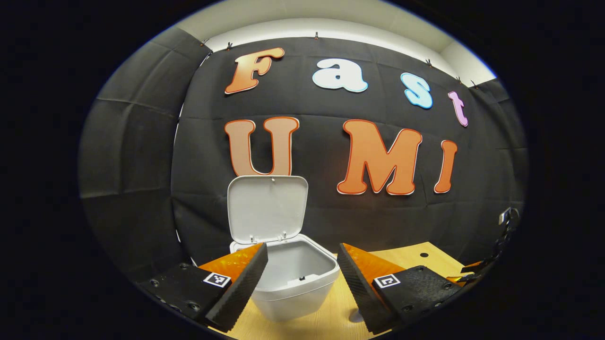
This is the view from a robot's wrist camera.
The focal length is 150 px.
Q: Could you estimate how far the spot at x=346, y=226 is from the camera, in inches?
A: Approximately 24.6 inches.
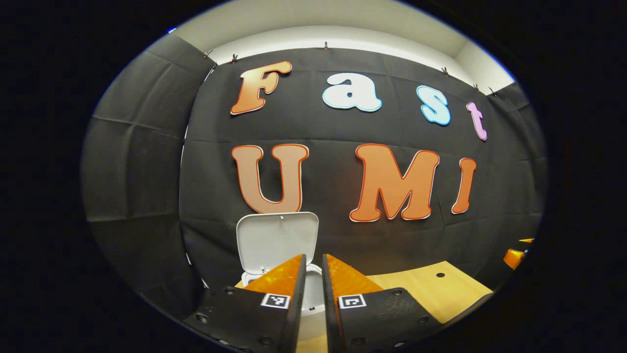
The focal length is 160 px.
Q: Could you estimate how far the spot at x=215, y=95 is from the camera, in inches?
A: Approximately 21.9 inches.
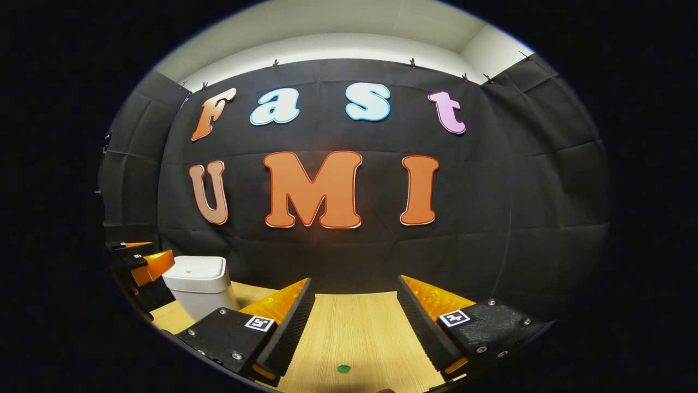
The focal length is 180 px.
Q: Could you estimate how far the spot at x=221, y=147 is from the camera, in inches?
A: Approximately 22.0 inches.
